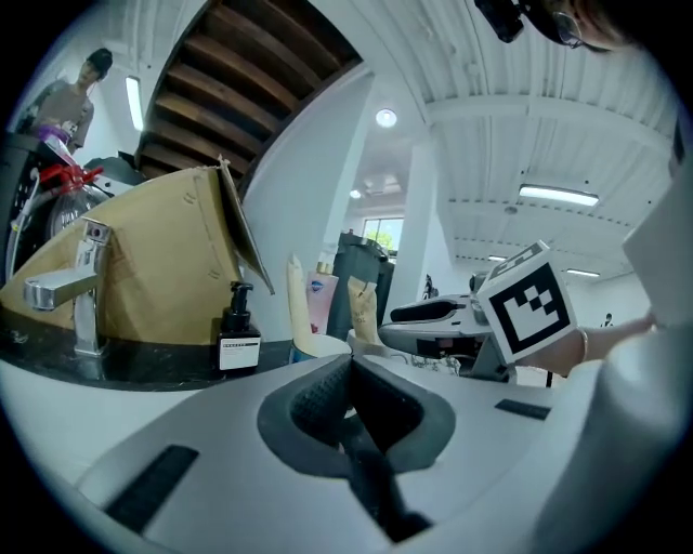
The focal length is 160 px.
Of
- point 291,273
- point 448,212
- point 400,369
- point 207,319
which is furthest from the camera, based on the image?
point 448,212

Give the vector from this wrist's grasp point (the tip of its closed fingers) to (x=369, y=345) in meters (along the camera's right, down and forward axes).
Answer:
(0.024, 0.055, 0.123)

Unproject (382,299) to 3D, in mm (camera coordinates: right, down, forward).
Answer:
(310, 229, 1447)

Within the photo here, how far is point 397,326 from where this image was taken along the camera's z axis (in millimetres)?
179

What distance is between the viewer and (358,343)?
0.787 feet

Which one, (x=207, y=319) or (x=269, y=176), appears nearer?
(x=207, y=319)

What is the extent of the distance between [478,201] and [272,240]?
3.383 meters

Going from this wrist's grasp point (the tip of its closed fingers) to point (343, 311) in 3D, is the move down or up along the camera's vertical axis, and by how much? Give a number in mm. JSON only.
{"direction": "down", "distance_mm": 170}

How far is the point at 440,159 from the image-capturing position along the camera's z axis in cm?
154.9

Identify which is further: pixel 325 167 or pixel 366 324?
pixel 325 167

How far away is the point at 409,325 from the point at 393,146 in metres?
2.503

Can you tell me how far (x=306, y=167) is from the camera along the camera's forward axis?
3.123 feet

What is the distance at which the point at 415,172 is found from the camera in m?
1.432

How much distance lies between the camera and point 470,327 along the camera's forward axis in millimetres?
119

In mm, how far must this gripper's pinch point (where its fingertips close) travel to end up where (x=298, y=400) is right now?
61

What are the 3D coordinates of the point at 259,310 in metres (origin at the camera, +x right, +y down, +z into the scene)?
(-0.568, 0.231, 0.955)

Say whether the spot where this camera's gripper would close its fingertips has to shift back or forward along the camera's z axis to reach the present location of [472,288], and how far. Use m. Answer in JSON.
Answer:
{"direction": "forward", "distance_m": 0.045}

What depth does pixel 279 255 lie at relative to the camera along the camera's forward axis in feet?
2.997

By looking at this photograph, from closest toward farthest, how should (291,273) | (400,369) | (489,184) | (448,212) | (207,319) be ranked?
(400,369) < (291,273) < (207,319) < (489,184) < (448,212)

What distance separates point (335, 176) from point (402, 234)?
86.4 cm

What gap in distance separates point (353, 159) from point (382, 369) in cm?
95.2

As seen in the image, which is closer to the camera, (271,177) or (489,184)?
(271,177)

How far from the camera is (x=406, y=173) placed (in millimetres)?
2298

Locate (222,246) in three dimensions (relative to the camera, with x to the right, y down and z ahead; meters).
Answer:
(-0.202, -0.045, 0.223)

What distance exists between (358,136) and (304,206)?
1.676 ft

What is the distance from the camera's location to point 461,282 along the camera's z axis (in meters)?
4.043

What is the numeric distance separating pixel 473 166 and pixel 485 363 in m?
2.762
